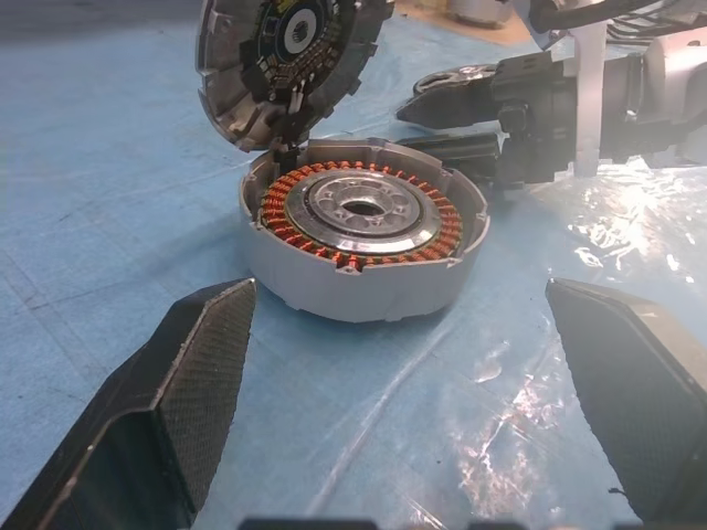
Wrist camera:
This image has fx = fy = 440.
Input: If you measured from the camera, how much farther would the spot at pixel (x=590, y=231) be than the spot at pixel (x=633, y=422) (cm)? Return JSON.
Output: {"result_cm": 14.8}
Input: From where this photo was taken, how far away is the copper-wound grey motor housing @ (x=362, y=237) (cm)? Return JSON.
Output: {"result_cm": 14.8}
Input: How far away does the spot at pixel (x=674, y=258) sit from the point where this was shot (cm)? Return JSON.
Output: {"result_cm": 21.0}
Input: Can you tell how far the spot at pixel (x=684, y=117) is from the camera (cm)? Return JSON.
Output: {"result_cm": 18.1}
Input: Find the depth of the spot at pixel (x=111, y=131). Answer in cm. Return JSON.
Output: {"result_cm": 24.2}
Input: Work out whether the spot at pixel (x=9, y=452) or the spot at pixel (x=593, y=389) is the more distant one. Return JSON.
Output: {"result": "spot at pixel (x=9, y=452)"}
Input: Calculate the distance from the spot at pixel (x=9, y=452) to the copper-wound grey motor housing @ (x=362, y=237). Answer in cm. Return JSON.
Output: {"result_cm": 11.3}
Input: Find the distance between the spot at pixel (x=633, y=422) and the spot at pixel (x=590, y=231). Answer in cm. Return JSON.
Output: {"result_cm": 17.1}
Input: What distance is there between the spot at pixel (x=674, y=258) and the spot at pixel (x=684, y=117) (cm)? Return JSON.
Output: {"result_cm": 6.8}
